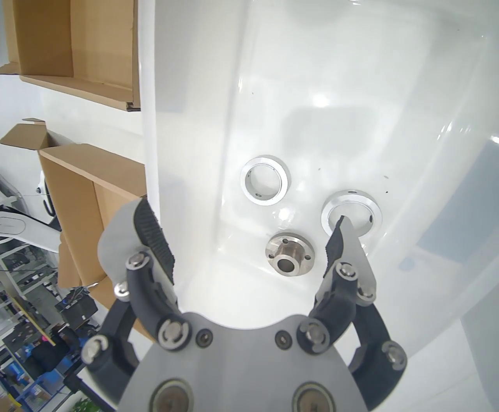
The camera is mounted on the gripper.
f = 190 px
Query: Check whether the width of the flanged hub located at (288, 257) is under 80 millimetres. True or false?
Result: True
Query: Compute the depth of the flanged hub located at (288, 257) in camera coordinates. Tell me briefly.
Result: 192 millimetres or so.
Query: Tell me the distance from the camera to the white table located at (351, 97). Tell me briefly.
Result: Depth: 140 millimetres.
